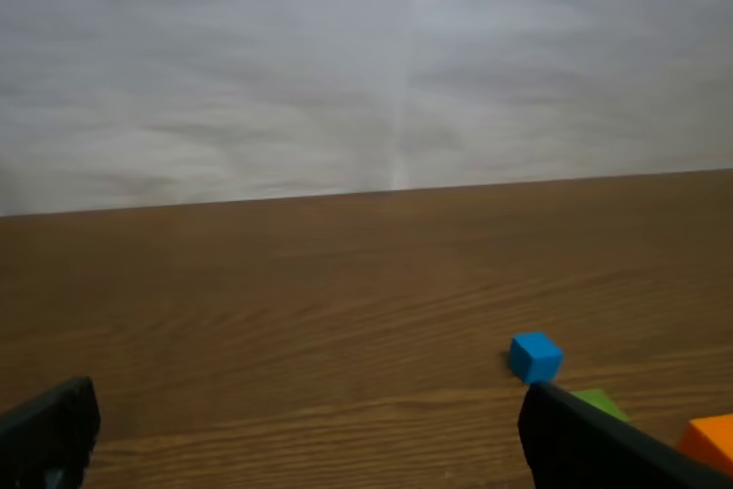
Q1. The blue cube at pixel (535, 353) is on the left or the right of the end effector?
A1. right

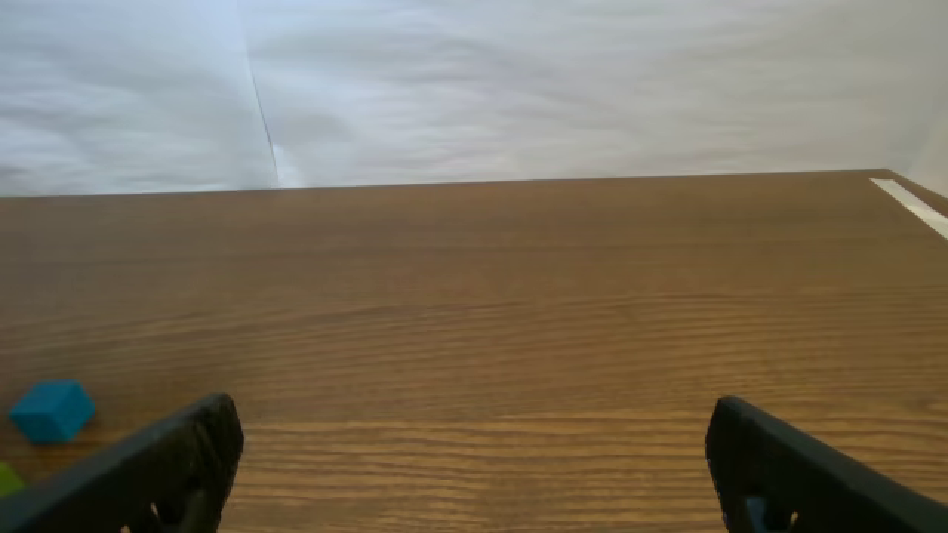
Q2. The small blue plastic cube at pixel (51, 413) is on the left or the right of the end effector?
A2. left

